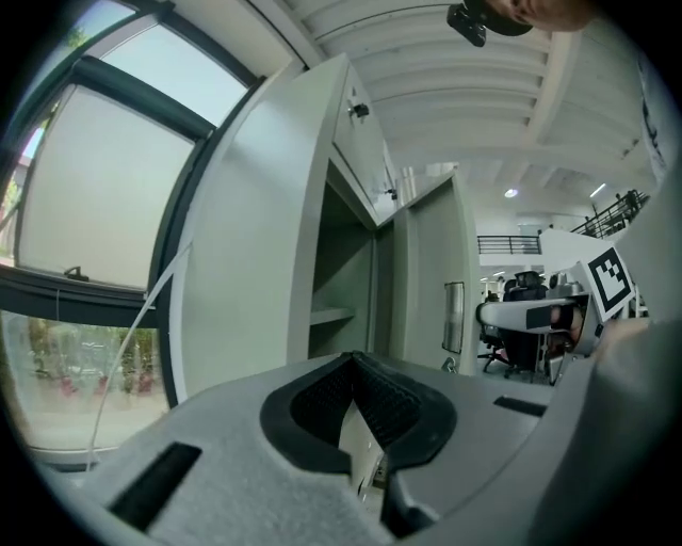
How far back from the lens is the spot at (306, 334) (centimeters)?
Maybe 15.0 cm.
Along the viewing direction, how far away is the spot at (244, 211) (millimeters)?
Roughly 198 mm from the viewpoint.
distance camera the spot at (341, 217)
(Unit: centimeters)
The depth is 40.4 cm.
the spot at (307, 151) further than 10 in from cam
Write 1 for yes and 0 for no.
0
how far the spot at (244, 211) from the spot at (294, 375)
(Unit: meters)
Estimated: 0.219 m.
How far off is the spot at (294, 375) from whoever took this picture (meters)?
I'd say 0.076 m.
